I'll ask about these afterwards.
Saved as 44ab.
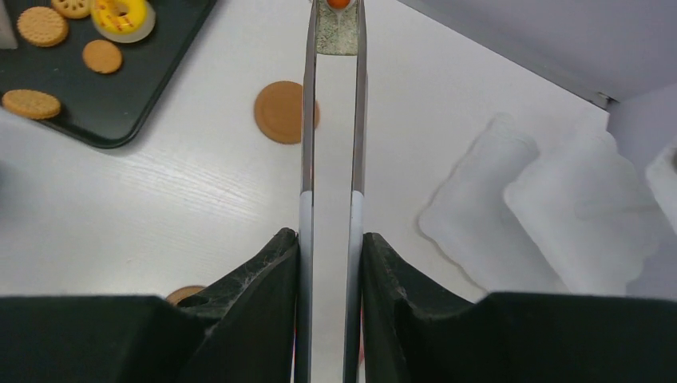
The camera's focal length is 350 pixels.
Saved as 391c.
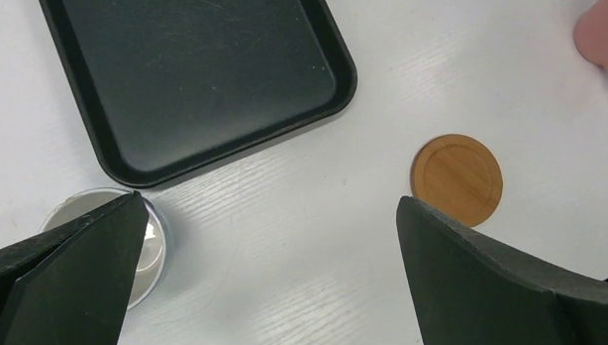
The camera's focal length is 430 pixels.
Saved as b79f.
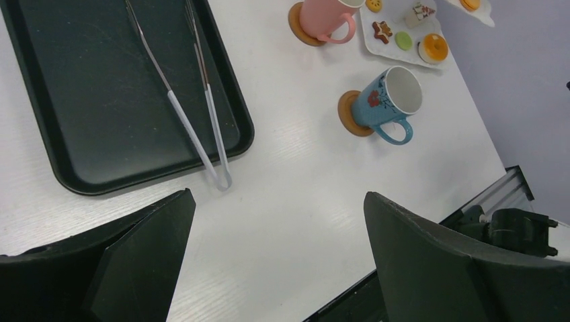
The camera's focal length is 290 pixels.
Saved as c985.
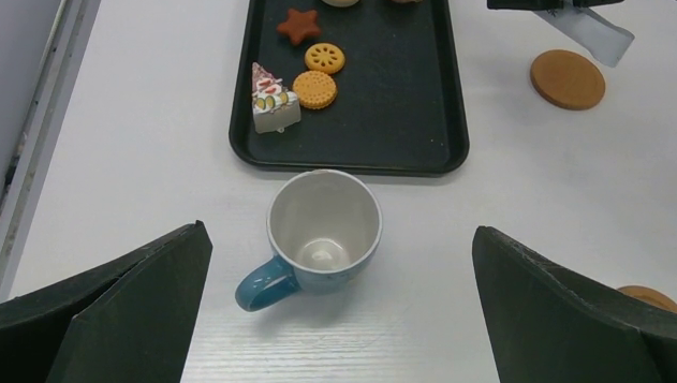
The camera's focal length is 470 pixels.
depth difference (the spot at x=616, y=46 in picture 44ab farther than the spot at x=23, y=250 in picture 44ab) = 17 centimetres
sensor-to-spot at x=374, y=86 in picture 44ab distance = 52 centimetres
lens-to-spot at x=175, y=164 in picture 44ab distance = 44 centimetres
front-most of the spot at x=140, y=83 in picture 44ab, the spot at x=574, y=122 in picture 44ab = the spot at x=140, y=83 in picture 44ab
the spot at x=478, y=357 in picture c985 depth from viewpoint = 39 centimetres
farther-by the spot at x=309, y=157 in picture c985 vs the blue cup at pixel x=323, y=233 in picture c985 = 6 centimetres
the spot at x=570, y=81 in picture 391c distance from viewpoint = 45 centimetres
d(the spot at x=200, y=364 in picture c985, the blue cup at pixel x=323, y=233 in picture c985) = 15 centimetres
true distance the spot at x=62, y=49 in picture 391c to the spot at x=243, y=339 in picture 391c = 30 centimetres
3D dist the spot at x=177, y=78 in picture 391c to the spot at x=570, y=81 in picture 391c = 40 centimetres
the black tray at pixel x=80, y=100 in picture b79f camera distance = 35 centimetres
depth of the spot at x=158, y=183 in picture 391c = 36 centimetres
